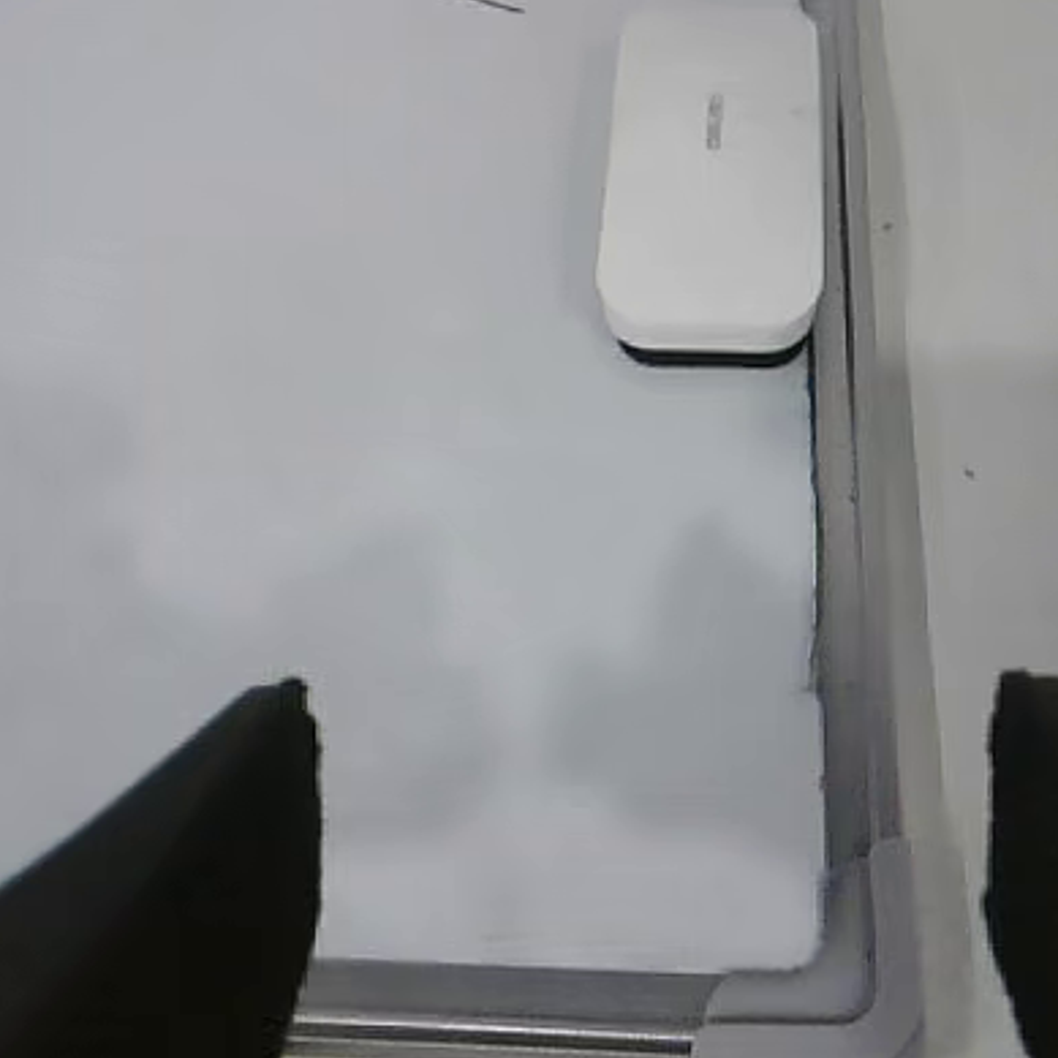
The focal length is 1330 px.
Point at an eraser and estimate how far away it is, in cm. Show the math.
Position in the image: (711, 180)
Endpoints: (605, 184), (822, 184)
Apparent span = 822 - 605 = 217 px
Actual span ~ 6.2 cm
Distance from the camera = focal length * actual span / apparent span = 1330 * 6.2 / 217 = 38.0 cm
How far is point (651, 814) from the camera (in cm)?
30.8
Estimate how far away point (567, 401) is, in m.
0.37
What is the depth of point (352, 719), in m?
0.32
